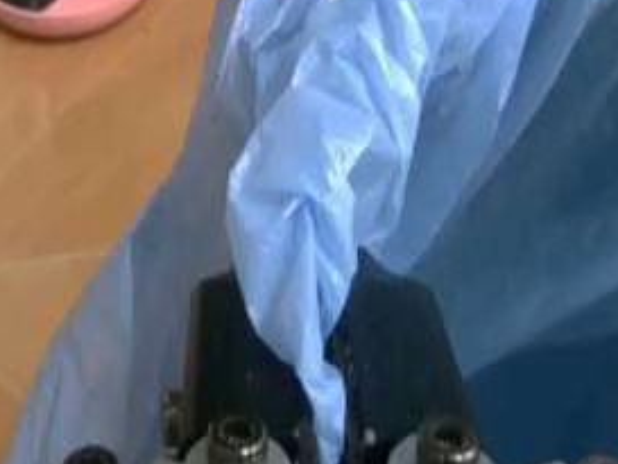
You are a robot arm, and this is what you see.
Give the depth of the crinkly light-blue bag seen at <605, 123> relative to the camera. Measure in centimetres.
19.5
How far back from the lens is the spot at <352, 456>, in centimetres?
10.1
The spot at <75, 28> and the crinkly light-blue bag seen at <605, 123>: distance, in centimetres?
61.7
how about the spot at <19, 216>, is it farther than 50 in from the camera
No.
